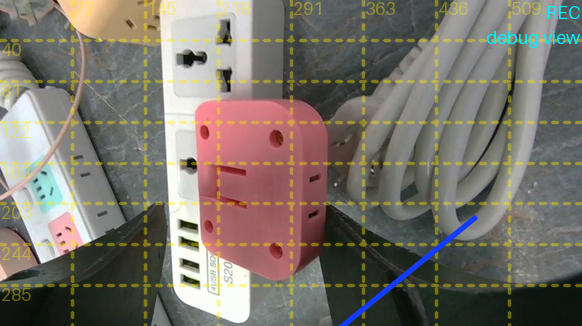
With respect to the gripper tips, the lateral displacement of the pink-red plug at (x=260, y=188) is 0.7 centimetres right.
